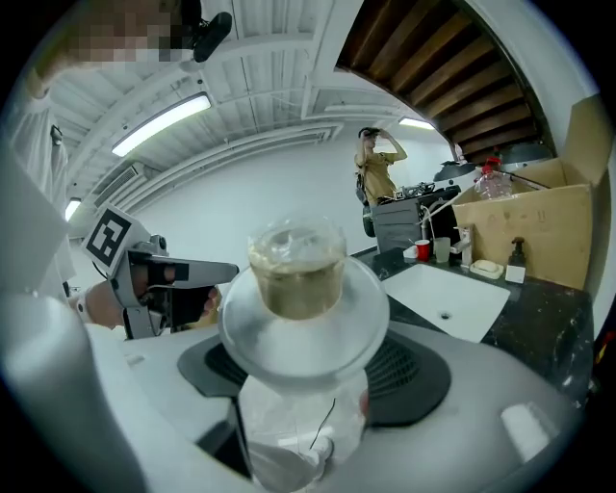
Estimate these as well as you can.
Give me the depth of the point at 357,161.
=> Estimated at 1.31 metres.
Give the depth of the point at 399,183 relative to the camera.
=> It's 2.57 metres away.
how far the point at 297,210 from the point at 376,153
=> ~1.44 metres
Which is nearer to the camera, would you say: the point at 322,188 or the point at 376,153?
=> Should be the point at 376,153.
What's the camera depth reading for the point at 351,181?
=> Roughly 2.50 metres.
Depth to the point at 188,246, please.
=> I'd estimate 2.07 metres.
the camera and the point at 297,210 less than 5 metres apart?
=> yes
